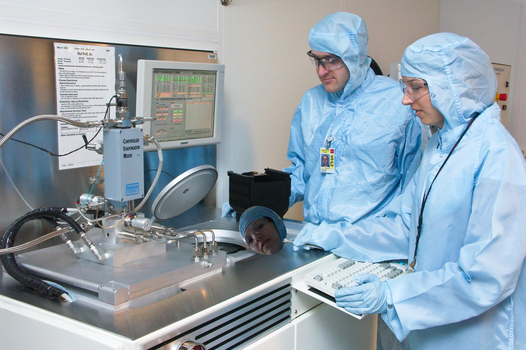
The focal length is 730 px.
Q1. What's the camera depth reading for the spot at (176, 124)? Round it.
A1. 2.5 m

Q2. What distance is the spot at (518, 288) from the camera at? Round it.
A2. 1.9 m

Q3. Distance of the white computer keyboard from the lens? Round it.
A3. 2.1 m

